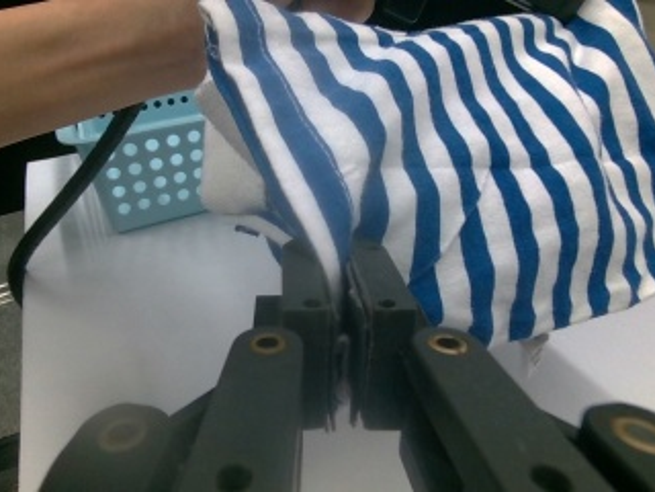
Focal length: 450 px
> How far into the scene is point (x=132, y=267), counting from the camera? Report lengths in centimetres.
I'd estimate 30.8 centimetres.
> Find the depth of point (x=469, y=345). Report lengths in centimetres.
Roughly 7.1 centimetres.
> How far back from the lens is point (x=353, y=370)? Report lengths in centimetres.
Estimated at 8.7 centimetres.
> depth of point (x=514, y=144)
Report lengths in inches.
Approximately 6.0 inches.
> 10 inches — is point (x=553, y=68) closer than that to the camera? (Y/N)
Y
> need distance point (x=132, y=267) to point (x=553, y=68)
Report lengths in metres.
0.275 metres or so.
